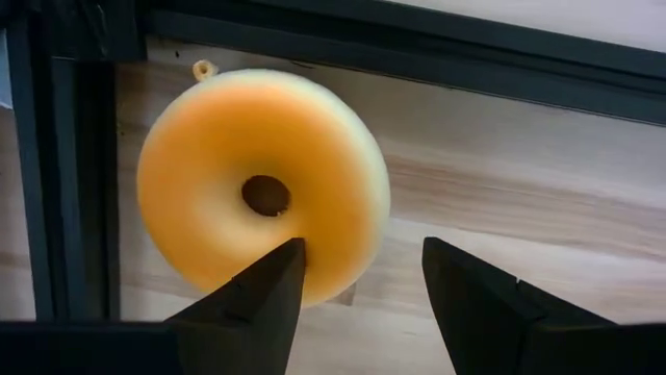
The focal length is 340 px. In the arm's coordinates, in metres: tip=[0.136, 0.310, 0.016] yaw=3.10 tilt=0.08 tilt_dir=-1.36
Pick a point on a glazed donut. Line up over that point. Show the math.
Glazed donut: at (262, 173)
Spot straight below the gripper: (367, 249)
Offset right in the image ≈ -0.032 m
Offset up in the image ≈ 0.026 m
Image right, in the arm's axes = (cos(yaw), sin(yaw)) = (cos(3.10), sin(3.10)) = (-0.999, 0.042)
Image up, in the arm's axes = (-sin(yaw), cos(yaw)) = (-0.042, -0.999)
Move = offset right × image right + offset up × image up = -0.032 × (-0.999, 0.042) + 0.026 × (-0.042, -0.999) = (0.031, -0.027) m
New position = tip + move = (0.136, 0.310) + (0.031, -0.027) = (0.167, 0.283) m
Distance to move = √(0.031² + (-0.027)²) = 0.041 m
Lined up before the move (within 0.02 m)? 0.041 ≥ 0.02, so no
